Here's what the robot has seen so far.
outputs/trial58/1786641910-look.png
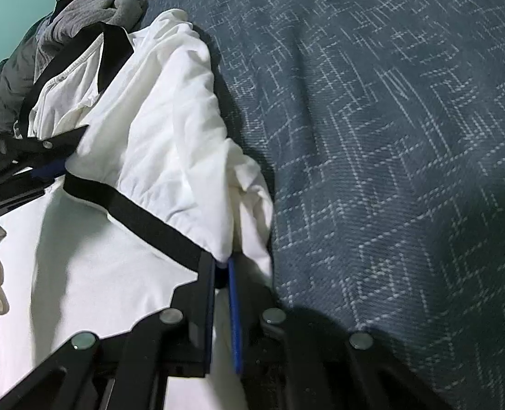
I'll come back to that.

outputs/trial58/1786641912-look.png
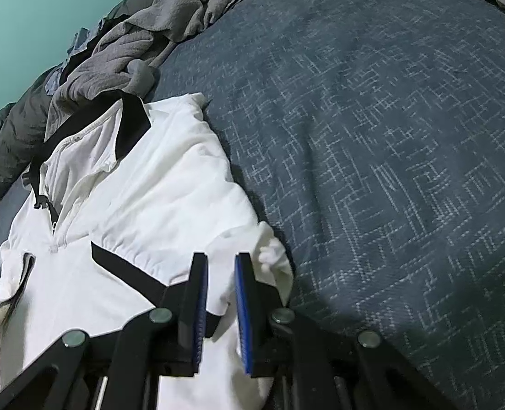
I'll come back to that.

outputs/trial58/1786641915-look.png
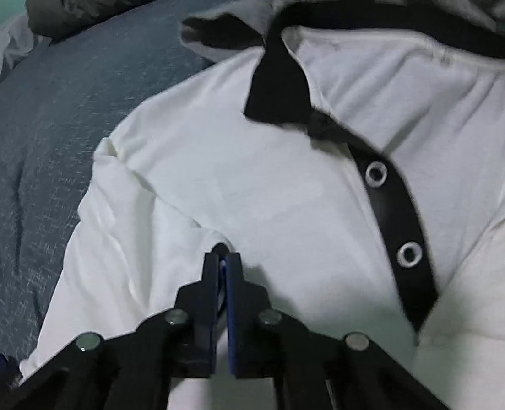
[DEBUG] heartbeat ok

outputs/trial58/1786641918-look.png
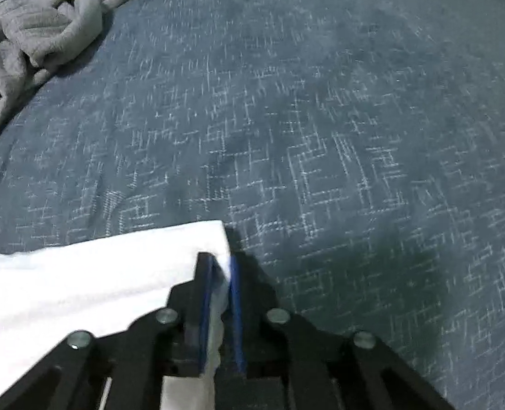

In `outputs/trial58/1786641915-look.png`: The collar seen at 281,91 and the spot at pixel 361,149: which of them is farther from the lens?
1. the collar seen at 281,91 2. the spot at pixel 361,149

1.

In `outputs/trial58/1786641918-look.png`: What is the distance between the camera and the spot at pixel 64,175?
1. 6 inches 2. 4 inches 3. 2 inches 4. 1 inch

1.

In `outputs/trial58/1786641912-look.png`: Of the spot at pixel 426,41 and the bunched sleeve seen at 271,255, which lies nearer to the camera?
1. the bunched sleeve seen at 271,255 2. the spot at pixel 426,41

1.

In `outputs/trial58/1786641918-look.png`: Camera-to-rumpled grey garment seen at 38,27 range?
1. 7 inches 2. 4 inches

1.

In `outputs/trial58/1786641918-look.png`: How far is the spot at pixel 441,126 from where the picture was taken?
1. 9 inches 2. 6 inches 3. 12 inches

2.

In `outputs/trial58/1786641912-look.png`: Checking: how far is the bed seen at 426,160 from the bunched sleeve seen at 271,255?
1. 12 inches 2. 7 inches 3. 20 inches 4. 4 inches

4.

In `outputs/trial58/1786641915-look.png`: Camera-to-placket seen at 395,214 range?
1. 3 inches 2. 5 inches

2.

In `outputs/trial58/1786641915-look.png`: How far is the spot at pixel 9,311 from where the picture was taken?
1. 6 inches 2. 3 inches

1.

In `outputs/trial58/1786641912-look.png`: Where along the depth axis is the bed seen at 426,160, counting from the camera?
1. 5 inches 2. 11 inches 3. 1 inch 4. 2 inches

1.

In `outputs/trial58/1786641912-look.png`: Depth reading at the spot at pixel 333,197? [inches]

6 inches.

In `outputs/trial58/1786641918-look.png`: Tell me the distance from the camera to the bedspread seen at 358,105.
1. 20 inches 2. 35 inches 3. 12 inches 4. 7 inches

4.

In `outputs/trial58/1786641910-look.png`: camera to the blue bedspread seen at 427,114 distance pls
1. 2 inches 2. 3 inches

2.

